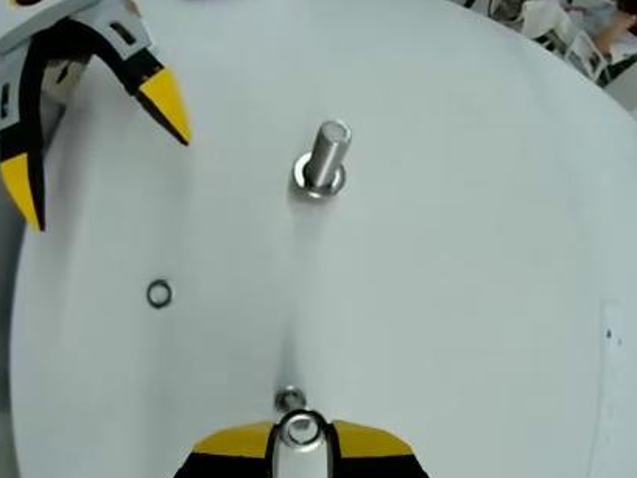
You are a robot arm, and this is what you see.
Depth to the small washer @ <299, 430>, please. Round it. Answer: about 5 in
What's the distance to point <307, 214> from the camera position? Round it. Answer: about 9 in
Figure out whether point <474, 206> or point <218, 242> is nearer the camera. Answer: point <218, 242>
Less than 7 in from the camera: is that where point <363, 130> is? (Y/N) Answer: N
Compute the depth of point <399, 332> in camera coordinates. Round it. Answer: about 9 in
